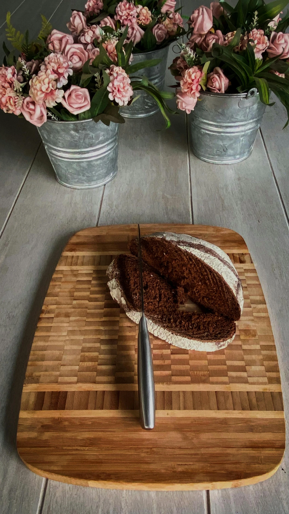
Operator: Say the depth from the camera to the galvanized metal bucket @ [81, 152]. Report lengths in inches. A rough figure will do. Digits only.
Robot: 34
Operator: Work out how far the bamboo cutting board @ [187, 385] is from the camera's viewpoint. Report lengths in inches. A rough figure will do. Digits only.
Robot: 25
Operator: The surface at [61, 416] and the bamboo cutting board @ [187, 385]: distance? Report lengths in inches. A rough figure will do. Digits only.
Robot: 6
